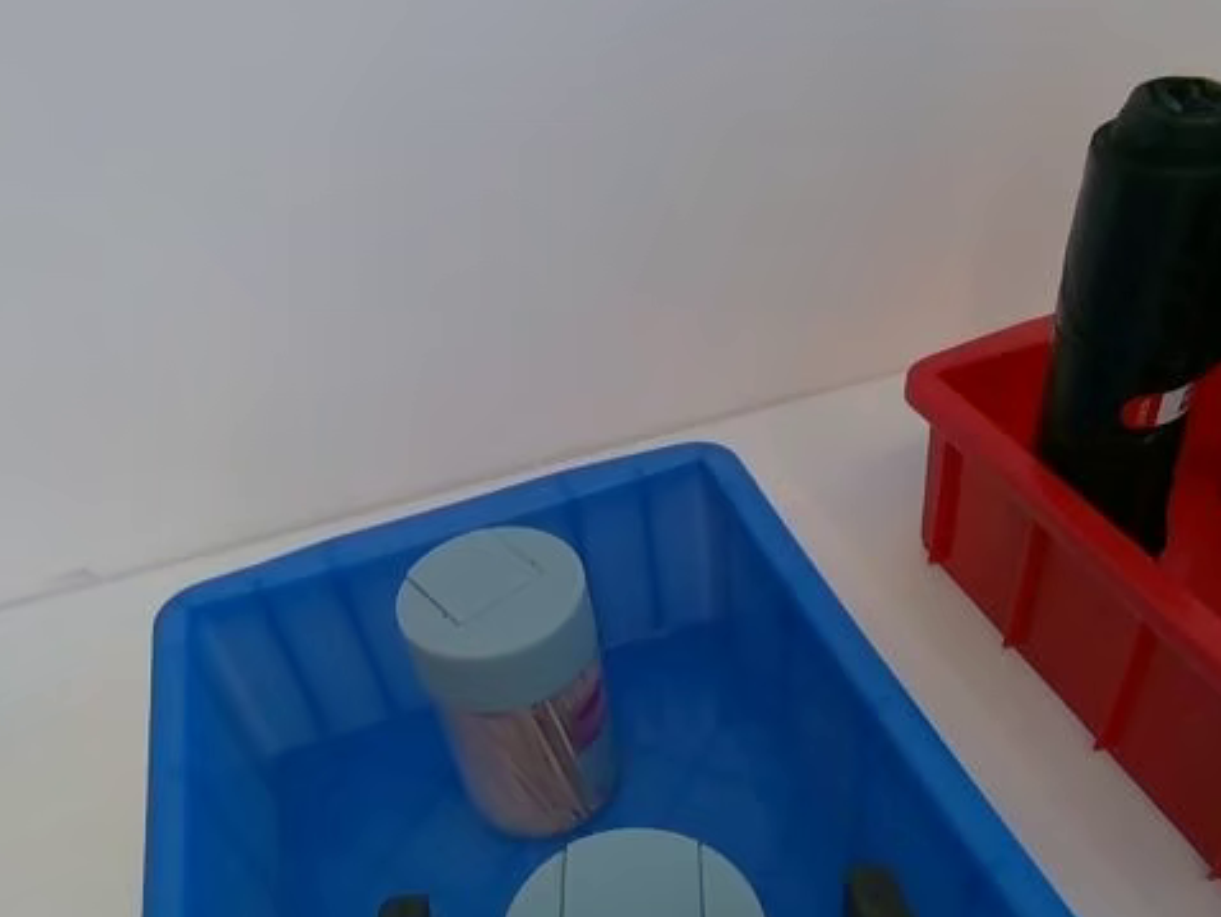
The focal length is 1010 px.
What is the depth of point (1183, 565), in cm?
34.5
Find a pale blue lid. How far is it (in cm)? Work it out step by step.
Pixel: (494, 609)
Edges: (407, 638), (589, 599)
Size in the image = sqrt((589 - 407)^2 + (638 - 599)^2) = 186 px
Real size: about 4.4 cm
Distance from the camera = focal length * real size / size in the image = 1010 * 4.4 / 186 = 23.9 cm
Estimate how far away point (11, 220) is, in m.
0.31
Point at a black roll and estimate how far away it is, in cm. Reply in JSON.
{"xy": [1181, 238], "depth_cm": 23.1}
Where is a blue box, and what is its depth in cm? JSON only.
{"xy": [305, 795], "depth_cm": 30.6}
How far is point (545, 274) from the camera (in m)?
0.38
